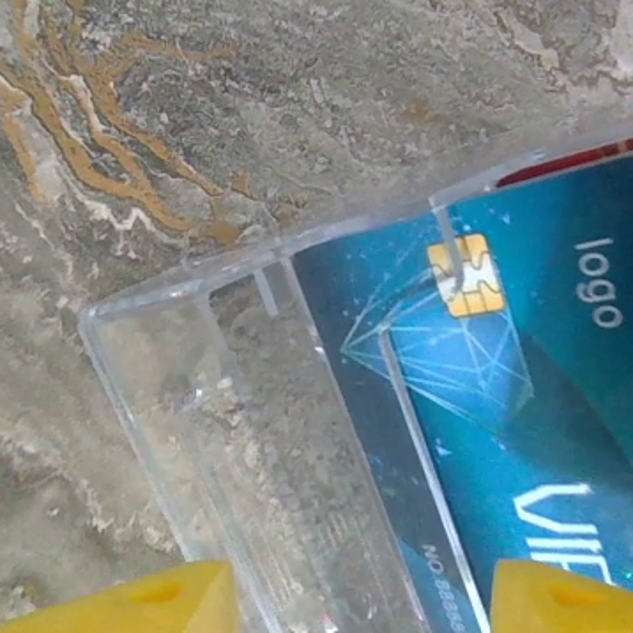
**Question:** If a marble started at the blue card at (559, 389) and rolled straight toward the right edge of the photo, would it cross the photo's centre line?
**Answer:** No

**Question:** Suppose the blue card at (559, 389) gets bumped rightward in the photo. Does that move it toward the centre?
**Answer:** No

